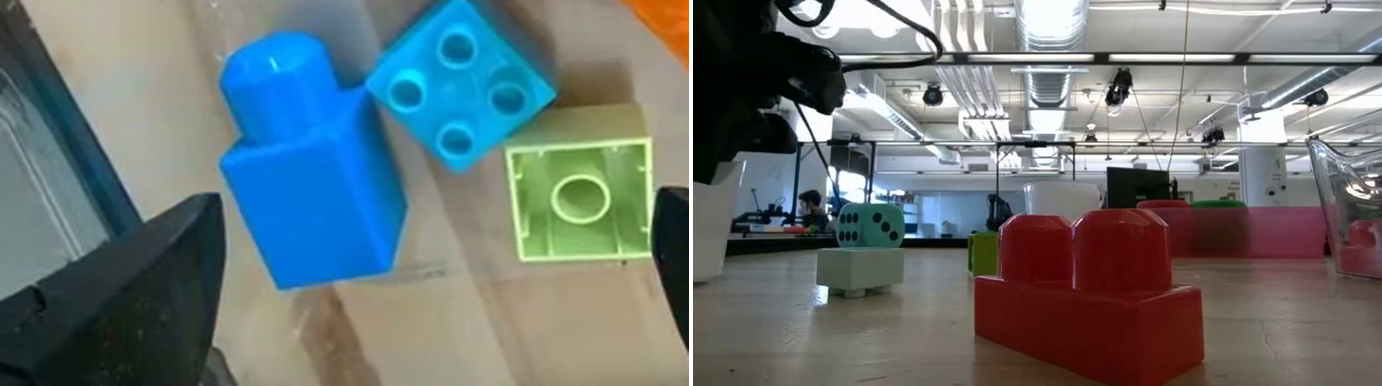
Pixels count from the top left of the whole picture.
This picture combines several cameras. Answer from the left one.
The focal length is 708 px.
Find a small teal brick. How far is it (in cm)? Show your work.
Position in the image: (456, 80)
Endpoints: (410, 25), (516, 129)
Size in the image = √((516 − 410)² + (129 − 25)²) = 148 px
Real size ≈ 3.4 cm
Depth = focal length × real size ÷ size in the image = 708 × 3.4 ÷ 148 = 16.3 cm
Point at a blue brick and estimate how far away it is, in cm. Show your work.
Position in the image: (308, 167)
Endpoints: (262, 39), (349, 276)
Size in the image = √((349 − 262)² + (276 − 39)²) = 252 px
Real size ≈ 6.2 cm
Depth = focal length × real size ÷ size in the image = 708 × 6.2 ÷ 252 = 17.4 cm
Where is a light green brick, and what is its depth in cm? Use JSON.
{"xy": [582, 195], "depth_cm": 16.8}
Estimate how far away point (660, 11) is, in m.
0.116
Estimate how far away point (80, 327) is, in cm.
6.6
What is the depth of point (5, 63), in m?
0.209
